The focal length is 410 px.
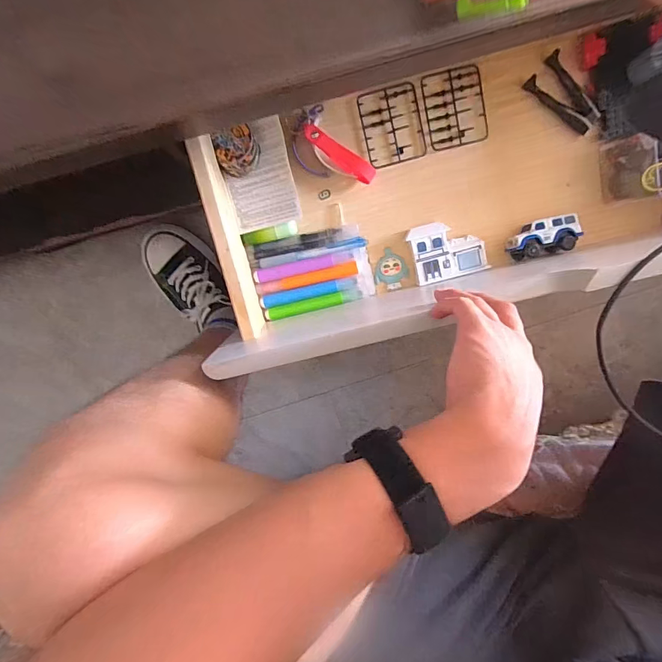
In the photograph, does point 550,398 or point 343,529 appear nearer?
point 343,529

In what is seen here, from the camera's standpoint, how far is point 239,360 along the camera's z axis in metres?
0.379

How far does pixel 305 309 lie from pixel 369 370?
281mm

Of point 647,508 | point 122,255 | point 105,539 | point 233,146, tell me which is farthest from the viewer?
point 122,255

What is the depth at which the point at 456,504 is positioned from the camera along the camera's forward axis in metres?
0.211

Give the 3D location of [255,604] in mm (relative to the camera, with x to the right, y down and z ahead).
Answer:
(-33, 119, 177)

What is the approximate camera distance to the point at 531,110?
478 mm

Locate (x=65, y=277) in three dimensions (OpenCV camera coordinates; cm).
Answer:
(-44.3, -8.9, 68.2)

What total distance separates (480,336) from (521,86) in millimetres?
369

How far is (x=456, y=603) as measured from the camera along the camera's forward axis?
31.7 centimetres

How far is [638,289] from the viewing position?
2.426 ft

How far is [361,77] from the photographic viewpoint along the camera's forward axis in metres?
0.475

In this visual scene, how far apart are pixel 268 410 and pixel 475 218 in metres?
0.493

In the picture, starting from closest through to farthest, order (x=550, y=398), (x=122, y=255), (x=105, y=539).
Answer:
(x=105, y=539)
(x=122, y=255)
(x=550, y=398)

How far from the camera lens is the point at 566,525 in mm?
384

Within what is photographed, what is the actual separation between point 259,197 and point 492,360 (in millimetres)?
333

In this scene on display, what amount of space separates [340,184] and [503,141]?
20.0cm

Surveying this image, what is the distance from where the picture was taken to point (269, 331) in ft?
1.715

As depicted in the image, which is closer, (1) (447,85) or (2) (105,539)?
(2) (105,539)

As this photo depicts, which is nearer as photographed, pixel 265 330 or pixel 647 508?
pixel 647 508

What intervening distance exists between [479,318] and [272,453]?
0.595 meters

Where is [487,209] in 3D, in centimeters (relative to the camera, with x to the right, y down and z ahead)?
(19.4, -15.1, 50.7)

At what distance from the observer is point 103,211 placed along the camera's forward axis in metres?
0.601
